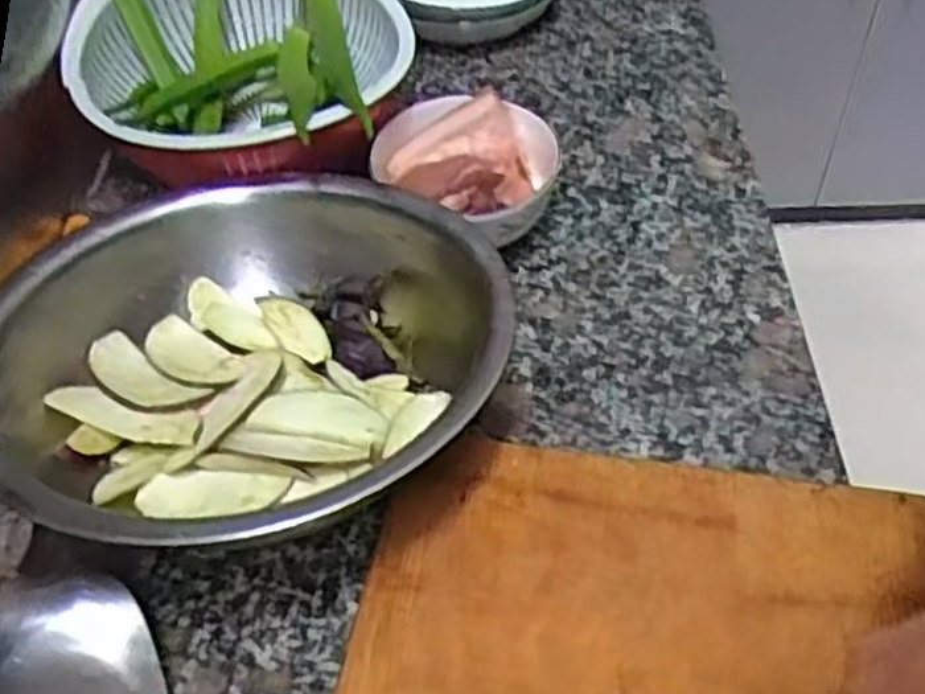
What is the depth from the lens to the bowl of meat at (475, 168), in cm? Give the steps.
Edge pixels: (390, 122), (546, 207)
Real size parallel to the image plane ~ 12.4 cm
Size in the image = sqrt((546 - 390)**2 + (207 - 122)**2) = 178 px
Focal length ~ 950 px
Depth = focal length * real size / size in the image = 950 * 12.4 / 178 = 66.2 cm
